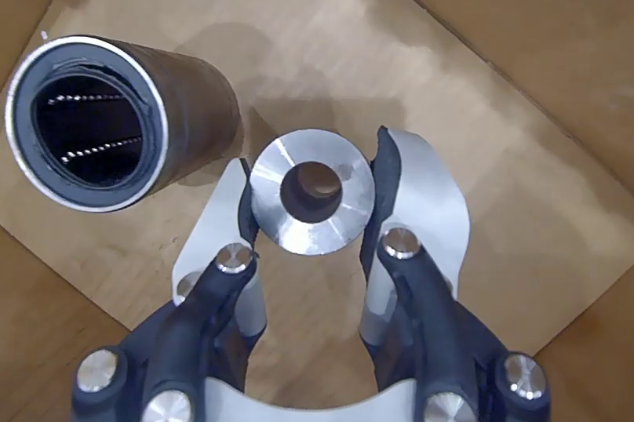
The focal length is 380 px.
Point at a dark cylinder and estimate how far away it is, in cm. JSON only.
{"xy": [103, 121], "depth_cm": 12.9}
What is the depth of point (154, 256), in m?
0.187
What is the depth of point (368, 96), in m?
0.163
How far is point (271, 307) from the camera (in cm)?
18.5
